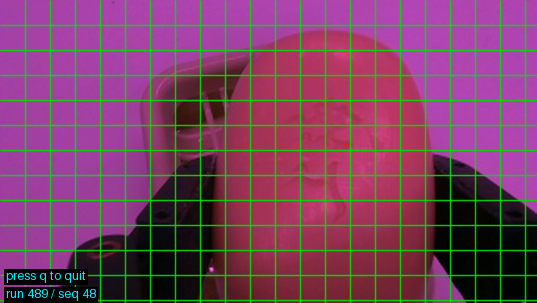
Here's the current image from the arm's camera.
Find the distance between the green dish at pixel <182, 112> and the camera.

~0.154m.

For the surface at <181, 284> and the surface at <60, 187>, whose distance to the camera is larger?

The surface at <60, 187>.

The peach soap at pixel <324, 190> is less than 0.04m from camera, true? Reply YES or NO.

NO.

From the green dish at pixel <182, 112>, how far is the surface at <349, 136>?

~0.094m.

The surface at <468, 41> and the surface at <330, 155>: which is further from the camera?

The surface at <468, 41>.

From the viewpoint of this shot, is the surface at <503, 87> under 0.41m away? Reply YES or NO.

YES.

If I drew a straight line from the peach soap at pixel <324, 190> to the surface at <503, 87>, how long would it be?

~0.154m.

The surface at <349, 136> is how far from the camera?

~0.079m.

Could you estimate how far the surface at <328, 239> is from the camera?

~0.072m.

